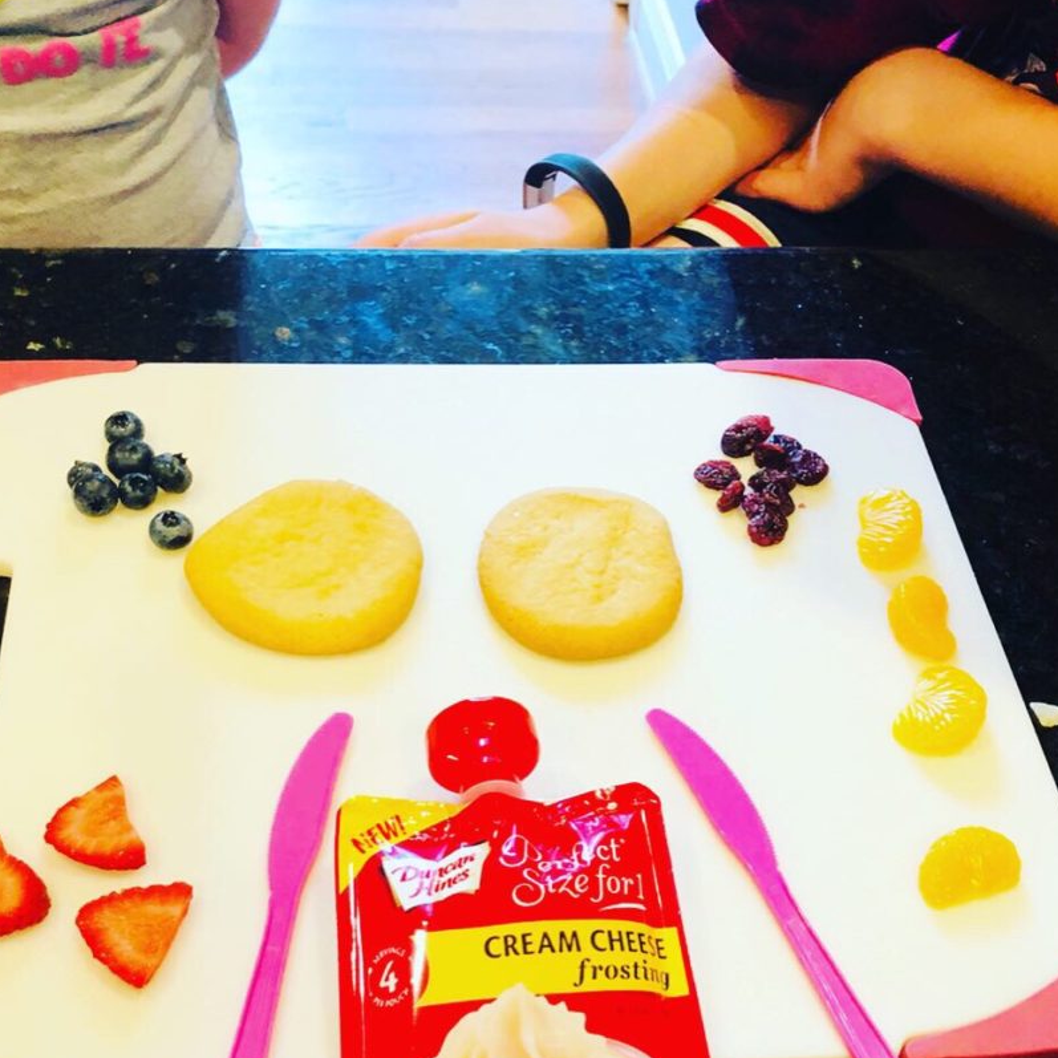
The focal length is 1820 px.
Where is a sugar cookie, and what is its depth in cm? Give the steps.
Position in the image: (308, 568)
Edge pixels: (186, 574), (420, 563)
Apparent span = sqrt((420 - 186)^2 + (574 - 563)^2) = 234 px
Actual span: about 7.8 cm
Distance = focal length * actual span / apparent span = 1820 * 7.8 / 234 = 60.7 cm
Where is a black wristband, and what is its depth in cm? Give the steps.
Position in the image: (587, 186)
Edge pixels: (535, 163), (629, 221)
Apparent span = sqrt((629 - 535)^2 + (221 - 163)^2) = 110 px
Actual span: about 4.8 cm
Distance = focal length * actual span / apparent span = 1820 * 4.8 / 110 = 79.4 cm
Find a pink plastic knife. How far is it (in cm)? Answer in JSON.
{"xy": [263, 986], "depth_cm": 52.0}
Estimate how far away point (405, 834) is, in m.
0.538
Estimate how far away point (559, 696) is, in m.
0.595
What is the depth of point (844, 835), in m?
0.569
